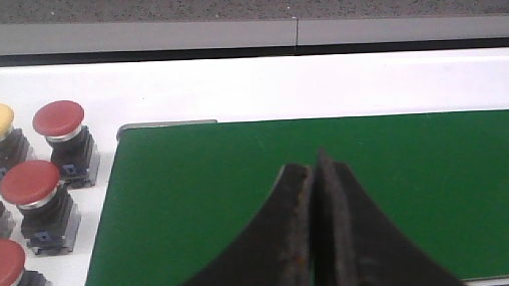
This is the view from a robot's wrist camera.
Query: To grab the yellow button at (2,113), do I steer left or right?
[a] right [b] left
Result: [b]
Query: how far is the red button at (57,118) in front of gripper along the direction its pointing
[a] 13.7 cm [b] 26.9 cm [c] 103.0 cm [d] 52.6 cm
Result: [b]
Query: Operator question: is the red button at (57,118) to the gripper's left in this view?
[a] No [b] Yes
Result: [b]
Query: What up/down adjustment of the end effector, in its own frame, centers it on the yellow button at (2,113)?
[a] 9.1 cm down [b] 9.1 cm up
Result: [a]
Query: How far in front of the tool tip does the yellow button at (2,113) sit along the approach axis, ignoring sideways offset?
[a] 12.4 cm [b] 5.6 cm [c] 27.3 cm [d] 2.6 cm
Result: [c]
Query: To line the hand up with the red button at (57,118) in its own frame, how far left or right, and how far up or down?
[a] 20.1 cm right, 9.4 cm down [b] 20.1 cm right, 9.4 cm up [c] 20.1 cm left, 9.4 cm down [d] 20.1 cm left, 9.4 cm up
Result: [c]
